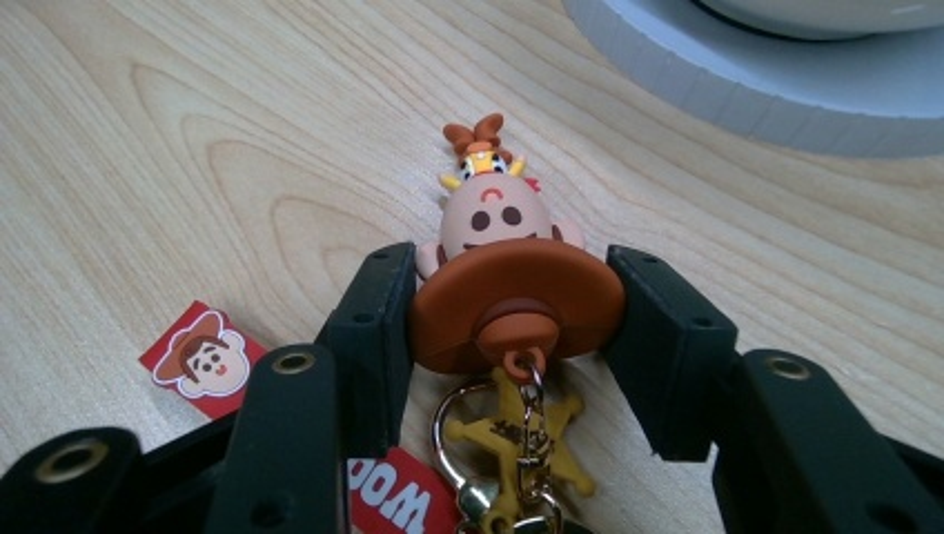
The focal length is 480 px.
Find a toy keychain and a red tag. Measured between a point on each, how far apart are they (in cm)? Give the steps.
Toy keychain: at (519, 297), depth ≈ 7.9 cm
Red tag: at (201, 357), depth ≈ 9.5 cm
Offset in the image plane ≈ 6.3 cm
Depth offset = 9.5 − 7.9 = 1.6 cm
Total distance = √(offset in the image plane² + depth offset²) = √(6.3² + 1.6²) = 6.5 cm
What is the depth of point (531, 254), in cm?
7.5
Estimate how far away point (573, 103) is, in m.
0.143
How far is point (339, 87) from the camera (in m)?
0.146
